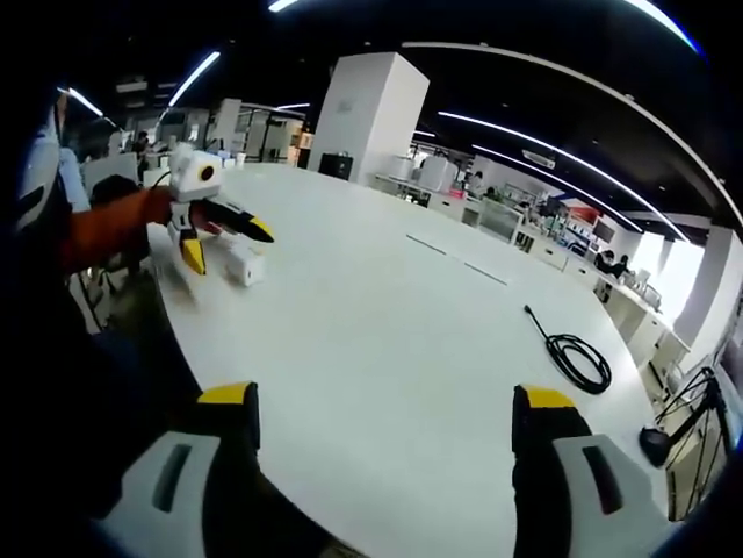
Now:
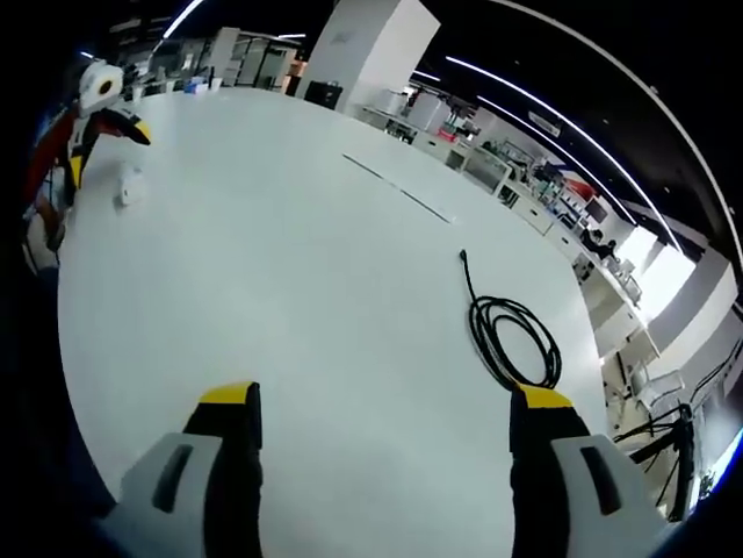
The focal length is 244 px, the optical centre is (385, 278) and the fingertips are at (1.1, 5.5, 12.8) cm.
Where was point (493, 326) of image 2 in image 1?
[564, 354]
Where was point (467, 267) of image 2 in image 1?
[535, 318]
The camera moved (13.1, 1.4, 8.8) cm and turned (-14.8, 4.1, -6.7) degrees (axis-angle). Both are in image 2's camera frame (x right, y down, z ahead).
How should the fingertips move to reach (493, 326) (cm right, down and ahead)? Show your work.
Same point in image 1: (564, 354)
Lens distortion: too large to triangulate
Depth by eye ≈ 26.2 cm
Right of the camera ≈ 12.7 cm
Down from the camera ≈ 5.6 cm
From the fingertips = (right, down, depth) - fingertips = (12.7, 5.6, 26.2) - (1.1, 5.5, 12.8) = (11.6, 0.1, 13.4) cm
Would the fingertips close on that exact spot? no
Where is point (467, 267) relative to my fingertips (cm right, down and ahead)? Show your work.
Same point in image 1: (535, 318)
Lens distortion: too large to triangulate
Depth by eye ≈ 32.8 cm
Right of the camera ≈ 11.5 cm
Down from the camera ≈ -1.5 cm
From the fingertips = (right, down, depth) - fingertips = (11.5, -1.5, 32.8) - (1.1, 5.5, 12.8) = (10.4, -7.0, 20.0) cm
Would the fingertips close on that exact spot? no
